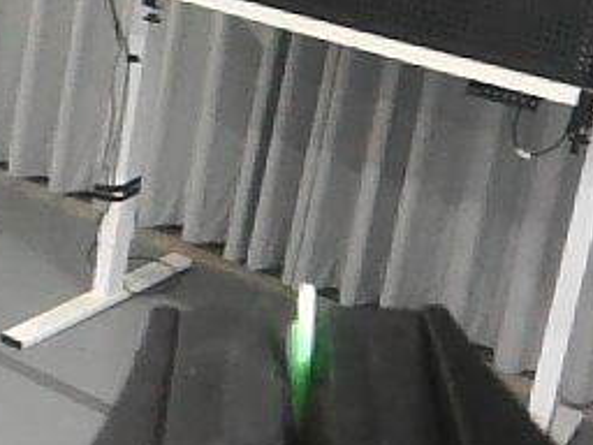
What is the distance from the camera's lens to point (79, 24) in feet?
10.043

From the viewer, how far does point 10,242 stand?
2.884 metres

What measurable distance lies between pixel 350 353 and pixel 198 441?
22mm

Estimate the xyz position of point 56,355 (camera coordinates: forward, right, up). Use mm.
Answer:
(2403, -492, -270)

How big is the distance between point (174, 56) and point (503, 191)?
36.48 inches

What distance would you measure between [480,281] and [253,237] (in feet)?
1.928

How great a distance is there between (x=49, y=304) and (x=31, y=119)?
787 millimetres

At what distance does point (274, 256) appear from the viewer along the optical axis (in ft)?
9.525

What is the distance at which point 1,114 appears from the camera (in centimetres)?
324.7

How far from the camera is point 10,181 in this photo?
326.9 cm

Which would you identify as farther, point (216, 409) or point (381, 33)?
point (381, 33)

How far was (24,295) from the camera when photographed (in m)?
2.630

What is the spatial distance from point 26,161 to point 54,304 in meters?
0.755

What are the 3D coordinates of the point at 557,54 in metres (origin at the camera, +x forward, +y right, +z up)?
(1.832, 0.421, 0.271)

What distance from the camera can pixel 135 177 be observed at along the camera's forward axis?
2.582 meters

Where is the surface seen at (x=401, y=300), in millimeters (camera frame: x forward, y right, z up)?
(2672, 242, -177)

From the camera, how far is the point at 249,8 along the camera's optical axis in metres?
2.054

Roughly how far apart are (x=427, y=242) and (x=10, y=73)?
1303mm

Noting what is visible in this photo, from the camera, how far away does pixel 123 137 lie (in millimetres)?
2520
